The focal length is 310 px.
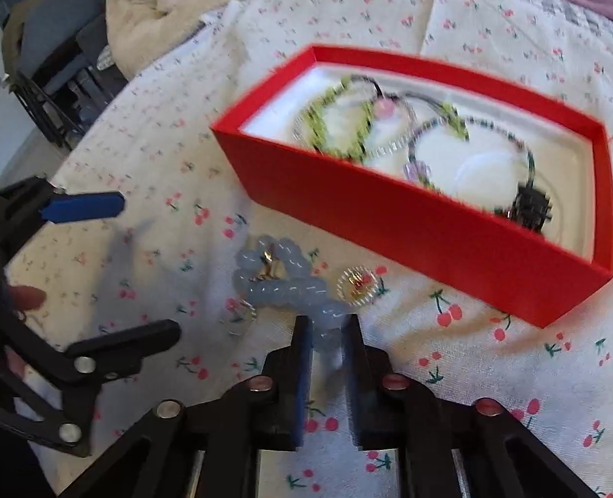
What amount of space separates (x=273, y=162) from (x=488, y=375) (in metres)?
0.130

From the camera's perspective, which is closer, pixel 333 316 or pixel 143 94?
pixel 333 316

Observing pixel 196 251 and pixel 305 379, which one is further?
pixel 196 251

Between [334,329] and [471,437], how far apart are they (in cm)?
7.8

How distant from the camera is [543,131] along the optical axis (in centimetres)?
10.8

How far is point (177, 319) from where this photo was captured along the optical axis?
0.158 m

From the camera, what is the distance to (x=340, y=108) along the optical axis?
14.9 centimetres

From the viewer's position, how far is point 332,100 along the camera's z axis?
0.505 feet

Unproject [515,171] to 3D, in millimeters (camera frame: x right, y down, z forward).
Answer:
(92, -35, 109)

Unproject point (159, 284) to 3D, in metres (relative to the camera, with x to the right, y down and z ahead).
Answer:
(-0.091, 0.022, 0.171)

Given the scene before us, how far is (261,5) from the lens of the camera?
1.078ft

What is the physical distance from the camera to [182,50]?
38.7 cm

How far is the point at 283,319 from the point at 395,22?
0.963ft

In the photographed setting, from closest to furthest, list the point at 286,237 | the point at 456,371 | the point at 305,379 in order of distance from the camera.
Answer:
the point at 305,379 → the point at 456,371 → the point at 286,237

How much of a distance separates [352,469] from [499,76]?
27.1cm

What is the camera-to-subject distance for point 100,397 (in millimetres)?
144

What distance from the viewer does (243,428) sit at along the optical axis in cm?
6.2

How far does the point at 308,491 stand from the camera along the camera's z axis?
0.329 feet

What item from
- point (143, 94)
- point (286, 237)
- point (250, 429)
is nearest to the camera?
point (250, 429)

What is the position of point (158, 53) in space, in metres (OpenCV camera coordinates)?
(-0.292, -0.371, 0.446)

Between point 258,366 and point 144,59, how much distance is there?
2.086 ft

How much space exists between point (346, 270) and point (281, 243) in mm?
38

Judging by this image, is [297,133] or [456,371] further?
[297,133]
